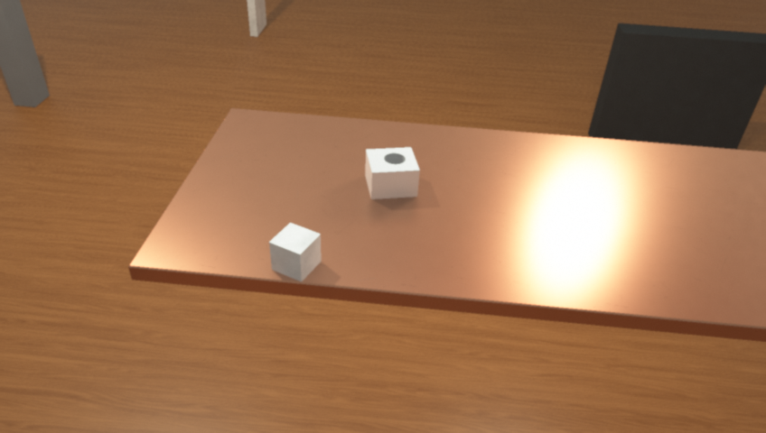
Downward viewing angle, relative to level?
about 37 deg
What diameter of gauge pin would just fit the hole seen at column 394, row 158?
about 39 millimetres
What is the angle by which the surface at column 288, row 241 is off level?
about 0 deg
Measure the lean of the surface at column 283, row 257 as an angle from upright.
about 0 deg
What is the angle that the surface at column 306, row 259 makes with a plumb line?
about 0 deg
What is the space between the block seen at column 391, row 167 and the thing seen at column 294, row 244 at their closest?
about 183 millimetres
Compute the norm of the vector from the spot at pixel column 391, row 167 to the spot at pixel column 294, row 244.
about 257 millimetres
